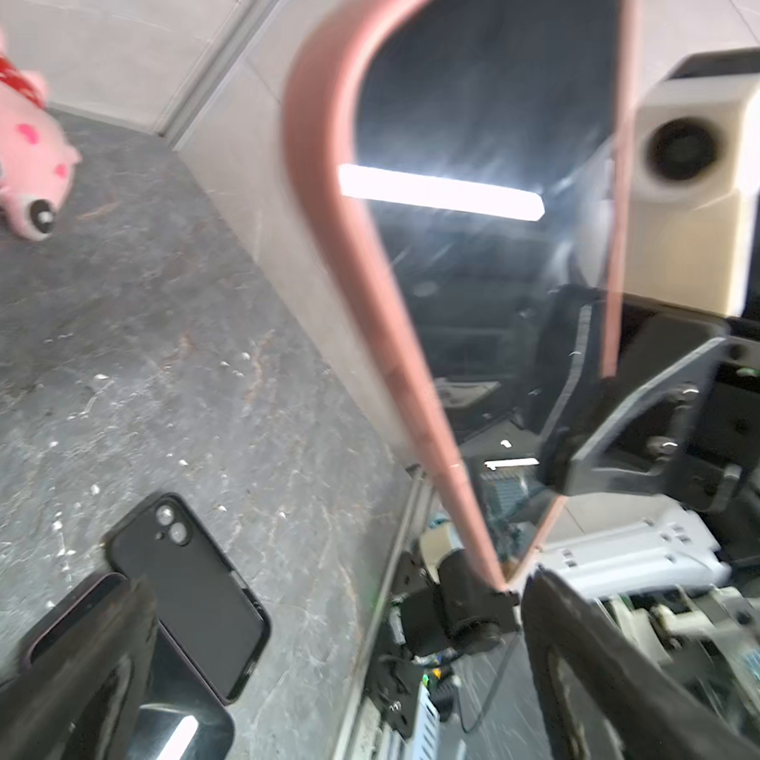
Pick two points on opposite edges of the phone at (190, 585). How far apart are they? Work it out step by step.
Actual span ≈ 15.5 cm
Edge pixels: (133, 514), (255, 665)
Span in pixels = √((255 − 133)² + (665 − 514)²) = 194 px
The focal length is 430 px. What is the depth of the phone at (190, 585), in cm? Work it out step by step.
Distance = focal length × actual span ÷ span in pixels = 430 × 15.5 ÷ 194 = 34.4 cm
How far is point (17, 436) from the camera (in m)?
0.31
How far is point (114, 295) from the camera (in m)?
0.46
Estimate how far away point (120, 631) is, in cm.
8.1
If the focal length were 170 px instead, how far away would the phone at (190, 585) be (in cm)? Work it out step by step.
Distance = focal length × actual span ÷ span in pixels = 170 × 15.5 ÷ 194 = 13.6 cm
